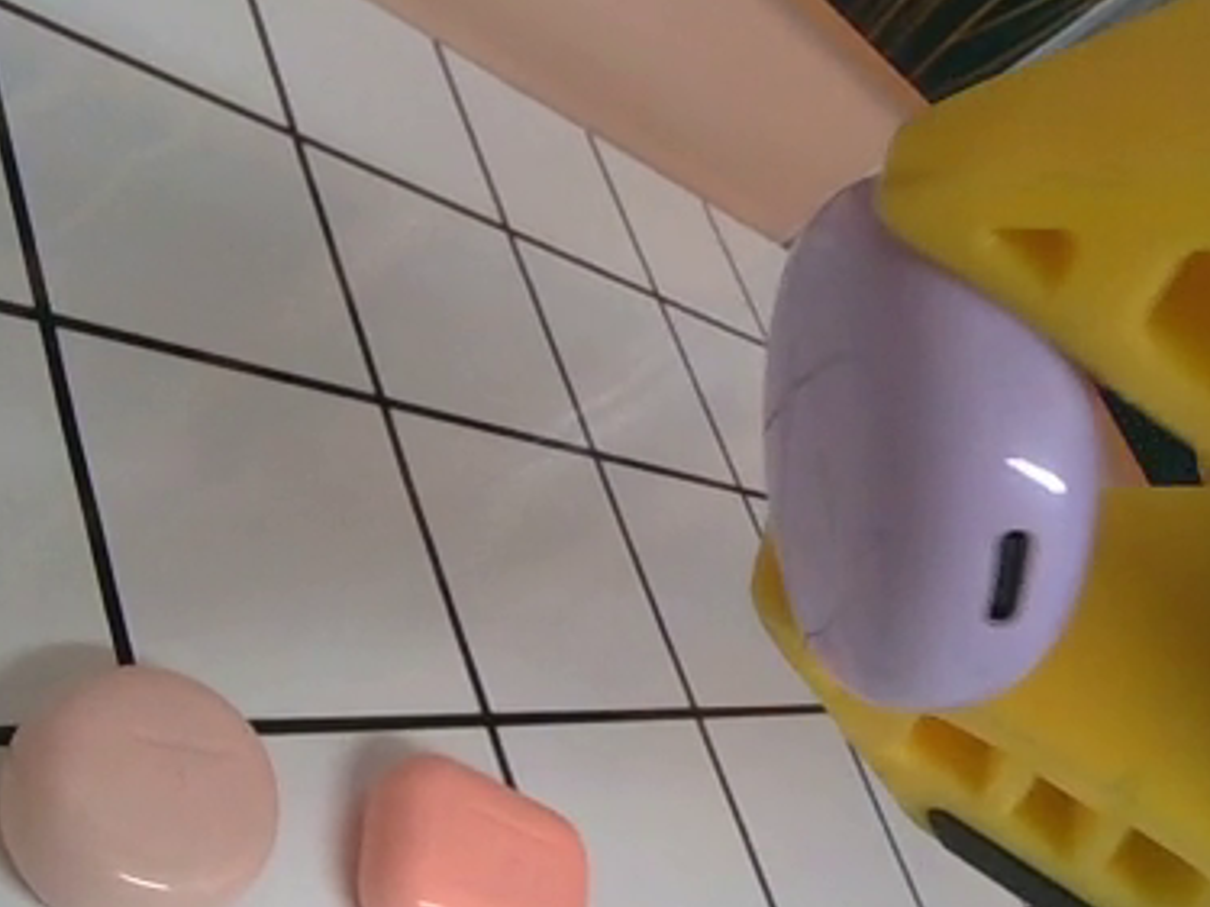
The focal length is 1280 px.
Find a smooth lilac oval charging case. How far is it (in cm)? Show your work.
Location: (934, 440)
Edge pixels: (937, 266), (937, 708)
Apparent size = 708 − 266 = 442 px
Actual size ≈ 3.8 cm
Depth = focal length × actual size / apparent size = 1280 × 3.8 / 442 = 11.0 cm
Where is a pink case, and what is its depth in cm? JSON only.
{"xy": [469, 869], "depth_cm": 27.4}
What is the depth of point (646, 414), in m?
0.501
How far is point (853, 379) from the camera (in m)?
0.104
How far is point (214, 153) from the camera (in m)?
0.361
